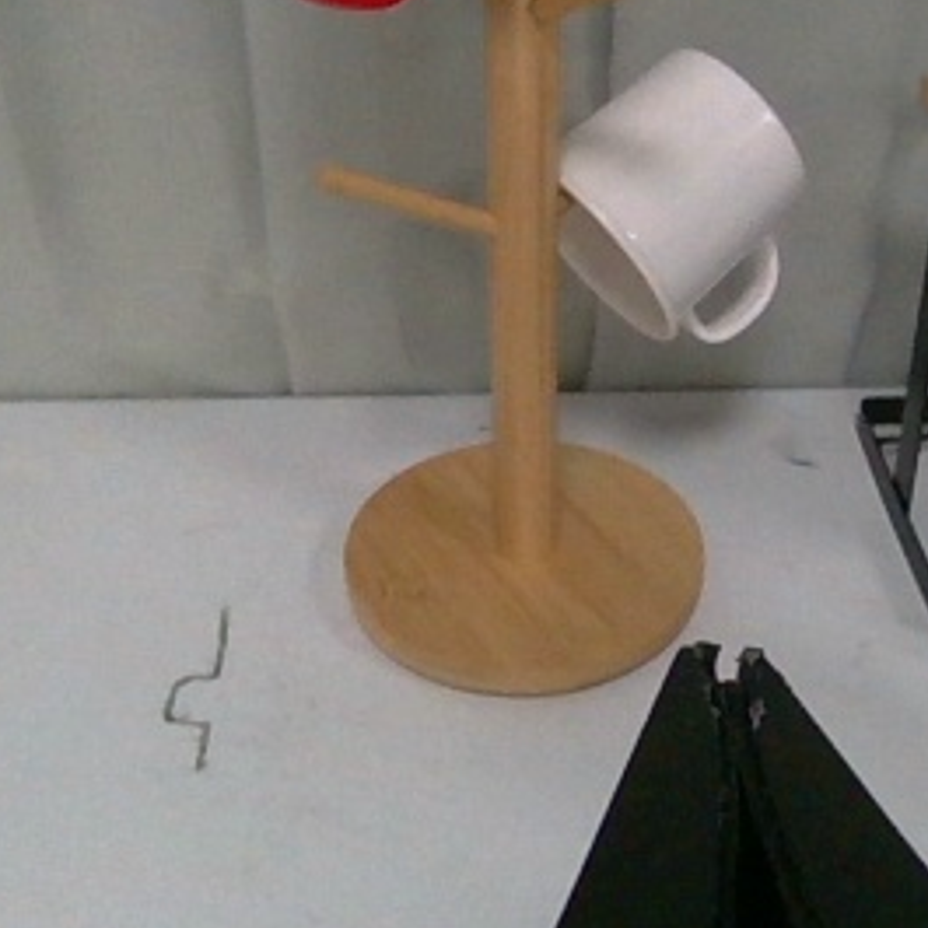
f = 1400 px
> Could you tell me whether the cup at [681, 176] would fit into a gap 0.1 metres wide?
Yep.
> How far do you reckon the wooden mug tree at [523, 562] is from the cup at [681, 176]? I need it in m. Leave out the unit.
0.148
